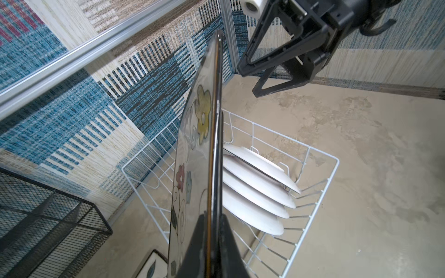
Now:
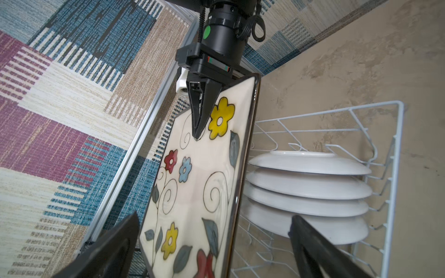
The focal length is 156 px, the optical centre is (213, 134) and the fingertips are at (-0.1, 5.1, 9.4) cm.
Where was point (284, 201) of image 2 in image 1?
[240, 187]
